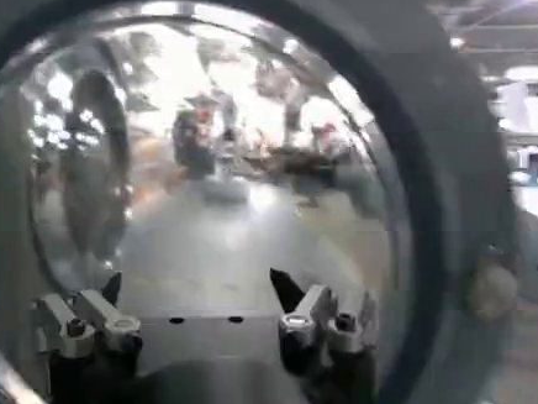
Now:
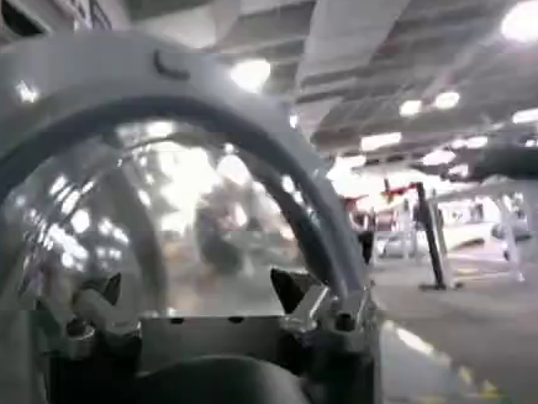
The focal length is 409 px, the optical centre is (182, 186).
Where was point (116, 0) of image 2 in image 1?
out of view
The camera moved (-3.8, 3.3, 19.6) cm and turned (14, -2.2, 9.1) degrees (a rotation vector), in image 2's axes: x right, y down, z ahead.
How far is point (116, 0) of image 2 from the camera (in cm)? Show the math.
Match in image 1: out of view, so can't triangulate
Depth by eye ≈ 442.4 cm
